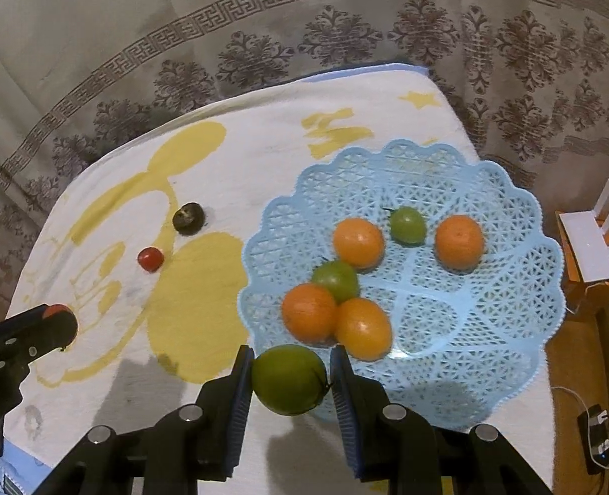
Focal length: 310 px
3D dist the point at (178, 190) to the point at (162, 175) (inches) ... 2.6
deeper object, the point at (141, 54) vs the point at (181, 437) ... point at (141, 54)
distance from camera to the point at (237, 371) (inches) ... 3.9
